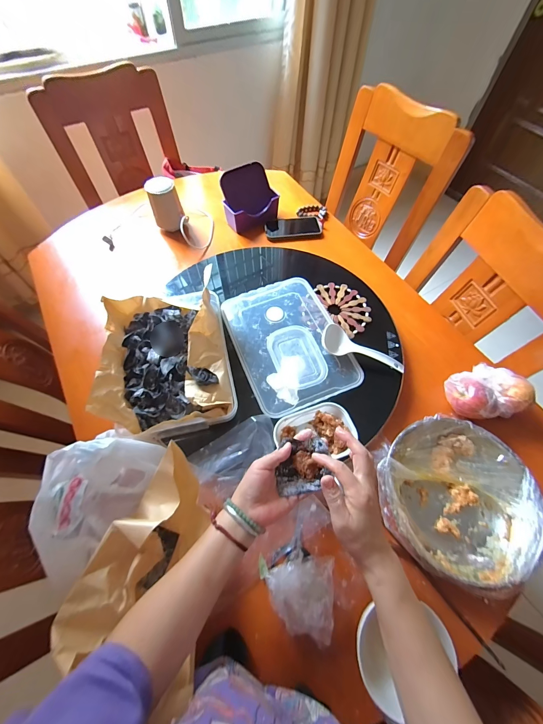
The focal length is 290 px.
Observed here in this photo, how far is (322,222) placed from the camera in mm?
962

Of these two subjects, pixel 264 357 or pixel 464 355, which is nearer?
pixel 264 357

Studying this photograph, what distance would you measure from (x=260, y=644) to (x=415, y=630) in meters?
0.267

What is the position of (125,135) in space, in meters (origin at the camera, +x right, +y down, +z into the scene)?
(-0.630, -0.979, 1.242)

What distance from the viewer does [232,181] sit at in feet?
2.925

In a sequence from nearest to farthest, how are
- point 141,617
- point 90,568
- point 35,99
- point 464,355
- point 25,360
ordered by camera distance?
point 141,617, point 90,568, point 464,355, point 25,360, point 35,99

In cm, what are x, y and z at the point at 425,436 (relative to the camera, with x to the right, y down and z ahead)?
(29.9, 14.5, 55.8)

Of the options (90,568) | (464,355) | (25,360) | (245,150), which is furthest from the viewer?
(245,150)

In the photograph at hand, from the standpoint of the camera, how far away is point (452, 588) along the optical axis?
1.552ft

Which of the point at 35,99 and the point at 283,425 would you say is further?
the point at 35,99

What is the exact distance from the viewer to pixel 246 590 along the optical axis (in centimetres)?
48.4

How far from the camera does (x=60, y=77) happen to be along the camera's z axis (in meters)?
1.044

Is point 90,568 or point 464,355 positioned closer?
point 90,568

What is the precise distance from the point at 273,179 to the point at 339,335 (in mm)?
765

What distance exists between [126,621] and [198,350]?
414 mm

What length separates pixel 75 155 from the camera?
1.222 metres

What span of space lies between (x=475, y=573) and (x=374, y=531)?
0.266 m

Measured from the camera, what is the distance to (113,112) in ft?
3.863

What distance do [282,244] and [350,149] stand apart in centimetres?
55.1

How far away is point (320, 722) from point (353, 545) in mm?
171

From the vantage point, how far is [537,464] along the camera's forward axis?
605 mm

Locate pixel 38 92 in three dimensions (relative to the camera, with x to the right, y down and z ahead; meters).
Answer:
(-0.843, -0.973, 1.039)

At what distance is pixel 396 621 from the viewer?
316 mm
